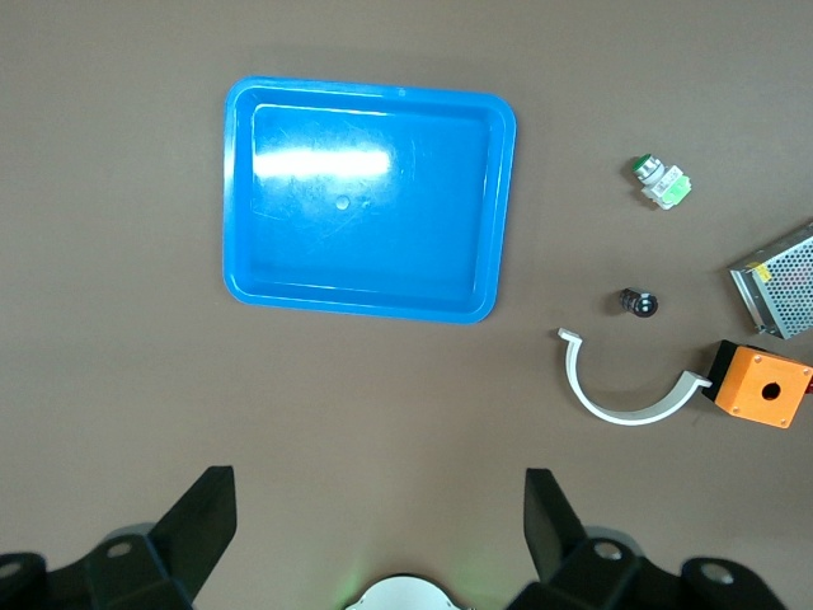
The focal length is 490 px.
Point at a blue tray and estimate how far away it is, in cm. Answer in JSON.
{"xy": [370, 305], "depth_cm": 60.0}
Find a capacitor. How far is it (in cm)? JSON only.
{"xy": [640, 301], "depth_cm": 56.6}
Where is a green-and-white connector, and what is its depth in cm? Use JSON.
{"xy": [662, 183], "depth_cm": 55.3}
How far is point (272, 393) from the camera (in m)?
0.659
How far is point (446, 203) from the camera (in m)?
0.596
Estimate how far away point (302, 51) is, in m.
0.569
